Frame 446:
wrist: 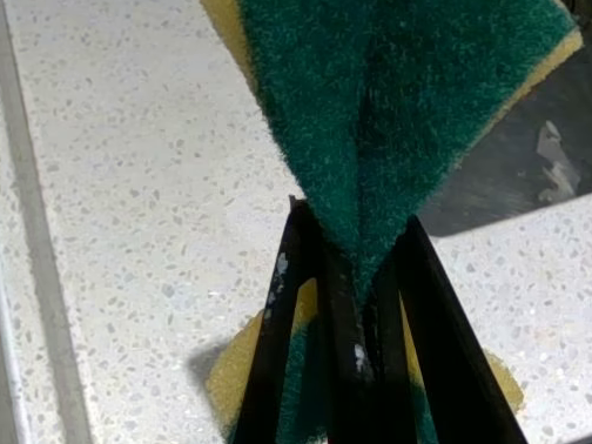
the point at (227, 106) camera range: 346 mm
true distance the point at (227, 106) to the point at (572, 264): 165 mm
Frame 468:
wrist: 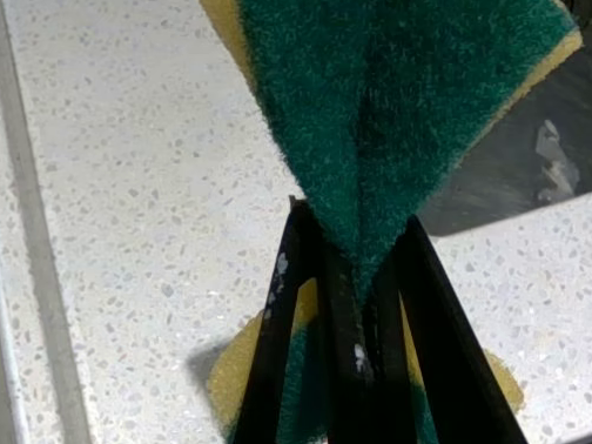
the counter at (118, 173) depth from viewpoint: 327 mm
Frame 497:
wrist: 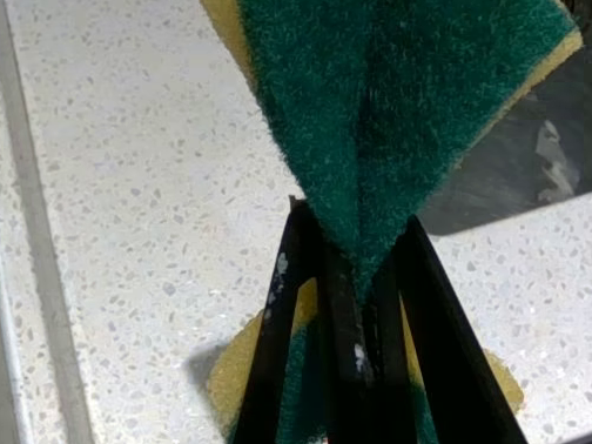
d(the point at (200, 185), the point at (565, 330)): 163 mm
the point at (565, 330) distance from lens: 309 mm
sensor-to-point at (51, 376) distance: 258 mm
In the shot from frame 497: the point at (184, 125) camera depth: 341 mm
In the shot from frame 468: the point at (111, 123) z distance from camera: 337 mm
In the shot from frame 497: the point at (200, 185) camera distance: 328 mm
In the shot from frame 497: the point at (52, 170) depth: 326 mm
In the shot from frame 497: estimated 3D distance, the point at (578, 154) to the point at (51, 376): 468 mm
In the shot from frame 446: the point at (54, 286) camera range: 297 mm
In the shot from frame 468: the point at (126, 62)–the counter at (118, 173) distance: 58 mm
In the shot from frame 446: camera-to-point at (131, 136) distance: 336 mm
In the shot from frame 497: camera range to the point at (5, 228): 272 mm
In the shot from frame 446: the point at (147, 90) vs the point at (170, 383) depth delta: 56 mm
